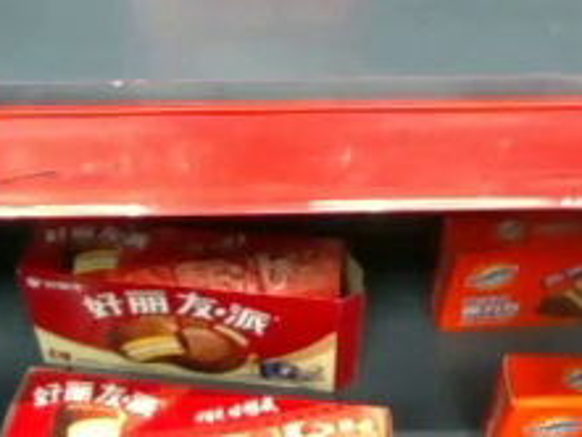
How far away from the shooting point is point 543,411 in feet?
1.982

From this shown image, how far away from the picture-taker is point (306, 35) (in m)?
0.348

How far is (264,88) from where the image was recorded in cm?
32.6

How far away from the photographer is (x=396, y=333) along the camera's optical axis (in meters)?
0.727

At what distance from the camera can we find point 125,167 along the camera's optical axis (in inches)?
13.11

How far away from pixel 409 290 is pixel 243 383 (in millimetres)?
167

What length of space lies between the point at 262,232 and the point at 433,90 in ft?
1.119

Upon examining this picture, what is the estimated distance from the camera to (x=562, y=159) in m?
0.331

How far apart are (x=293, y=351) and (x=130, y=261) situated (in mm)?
140

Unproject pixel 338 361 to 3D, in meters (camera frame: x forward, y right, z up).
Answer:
(0.666, 0.035, -0.107)

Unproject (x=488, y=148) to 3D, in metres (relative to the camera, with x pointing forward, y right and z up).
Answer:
(0.329, 0.075, 0.027)

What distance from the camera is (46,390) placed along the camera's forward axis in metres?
0.570

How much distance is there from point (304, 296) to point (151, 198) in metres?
0.292

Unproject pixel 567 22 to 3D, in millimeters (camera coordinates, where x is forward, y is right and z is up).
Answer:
(349, 113, 81)

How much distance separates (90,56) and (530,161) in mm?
179

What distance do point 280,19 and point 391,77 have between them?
0.062 meters

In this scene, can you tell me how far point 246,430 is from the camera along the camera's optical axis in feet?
1.833

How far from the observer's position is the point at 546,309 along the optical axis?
735mm
